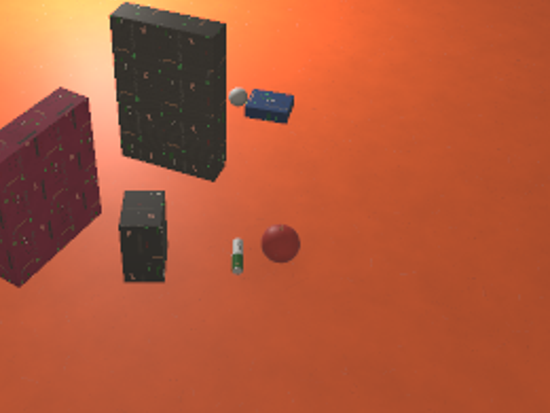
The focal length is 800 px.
**Question:** Depth estimate for the box near x=142, y=236, please.
A: 4.0 ft
B: 8.1 ft
**Answer:** A

**Question:** I'm trying to tell which is farther from the camera, the spot at pixel x=229, y=106 or the spot at pixel x=147, y=39.
A: the spot at pixel x=229, y=106
B: the spot at pixel x=147, y=39
**Answer:** A

**Question:** Estimate the camera's range to the spot at pixel x=185, y=164.
A: 2.6 ft
B: 9.2 ft
C: 4.9 ft
**Answer:** C

**Question:** the depth at the spot at pixel x=163, y=310?
A: 2.0 ft
B: 4.1 ft
**Answer:** B

**Question:** From the spot at pixel x=185, y=164, how far is the box near x=142, y=236?
A: 2.2 ft
B: 1.5 ft
C: 0.9 ft
D: 0.6 ft
**Answer:** C

